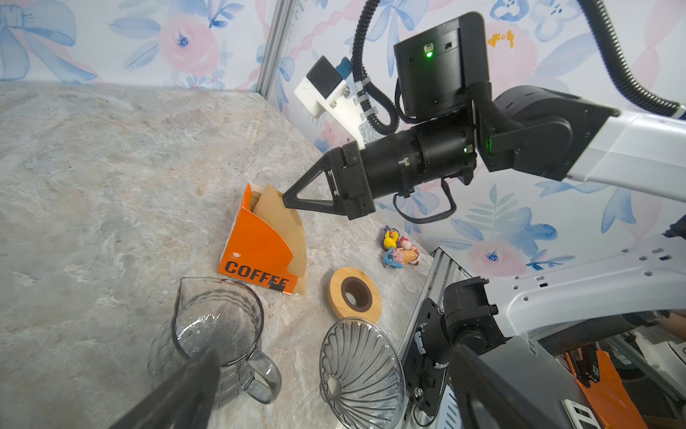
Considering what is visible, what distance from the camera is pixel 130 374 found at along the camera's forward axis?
9.43 inches

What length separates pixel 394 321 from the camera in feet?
1.454

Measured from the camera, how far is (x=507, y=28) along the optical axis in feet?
1.511

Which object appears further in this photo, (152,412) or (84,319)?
(84,319)

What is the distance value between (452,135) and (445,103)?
0.101ft

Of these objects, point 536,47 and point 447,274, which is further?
point 447,274

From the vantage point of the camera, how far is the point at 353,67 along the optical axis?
0.782 ft

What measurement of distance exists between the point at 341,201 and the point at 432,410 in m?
0.334

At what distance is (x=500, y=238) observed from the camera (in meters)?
0.604

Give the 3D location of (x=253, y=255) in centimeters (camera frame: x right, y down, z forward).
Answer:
(-11.3, 4.6, 32.4)

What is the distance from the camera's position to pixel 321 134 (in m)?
0.767

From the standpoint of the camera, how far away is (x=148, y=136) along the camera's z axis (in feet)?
1.449

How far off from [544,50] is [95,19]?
32.21 inches

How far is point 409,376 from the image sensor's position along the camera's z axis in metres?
0.375

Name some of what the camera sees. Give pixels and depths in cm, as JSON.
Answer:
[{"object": "grey dripper", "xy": [362, 367], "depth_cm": 31.1}]

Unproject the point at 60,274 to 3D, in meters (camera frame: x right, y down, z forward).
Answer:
(-0.303, 0.056, 0.262)

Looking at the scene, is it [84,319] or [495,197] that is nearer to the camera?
[84,319]

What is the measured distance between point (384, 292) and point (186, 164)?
439 millimetres
